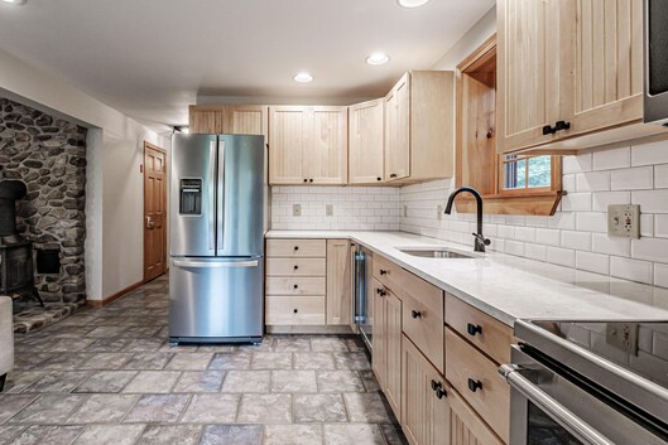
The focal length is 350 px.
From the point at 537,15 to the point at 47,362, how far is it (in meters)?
3.61

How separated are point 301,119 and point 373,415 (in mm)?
2611

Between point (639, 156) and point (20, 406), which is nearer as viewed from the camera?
point (639, 156)

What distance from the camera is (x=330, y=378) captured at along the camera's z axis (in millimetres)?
2484

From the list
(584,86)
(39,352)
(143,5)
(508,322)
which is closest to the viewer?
(508,322)

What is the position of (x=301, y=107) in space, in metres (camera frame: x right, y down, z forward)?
(-0.34, -1.15, 3.48)

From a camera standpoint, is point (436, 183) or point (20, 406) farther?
point (436, 183)

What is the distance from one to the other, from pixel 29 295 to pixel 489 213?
15.3 feet

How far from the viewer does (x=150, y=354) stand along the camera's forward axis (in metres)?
2.78

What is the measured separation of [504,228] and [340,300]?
1620 mm

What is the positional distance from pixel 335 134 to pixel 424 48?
1.15 meters

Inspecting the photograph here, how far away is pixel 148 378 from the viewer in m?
2.39

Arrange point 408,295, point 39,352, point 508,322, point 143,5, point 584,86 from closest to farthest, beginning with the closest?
1. point 508,322
2. point 584,86
3. point 408,295
4. point 143,5
5. point 39,352

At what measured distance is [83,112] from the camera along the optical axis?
3.60 m

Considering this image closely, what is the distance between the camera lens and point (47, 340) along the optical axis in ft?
9.77

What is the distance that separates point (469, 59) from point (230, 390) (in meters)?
2.70

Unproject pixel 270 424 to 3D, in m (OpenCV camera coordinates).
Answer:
(-0.35, 1.09, 1.95)

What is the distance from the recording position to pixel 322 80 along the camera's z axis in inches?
130

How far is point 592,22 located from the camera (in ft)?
3.40

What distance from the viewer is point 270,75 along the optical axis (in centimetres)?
313

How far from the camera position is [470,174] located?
251cm

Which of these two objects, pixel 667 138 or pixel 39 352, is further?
pixel 39 352

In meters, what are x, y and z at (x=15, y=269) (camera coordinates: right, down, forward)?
(-3.35, 0.49, 3.50)
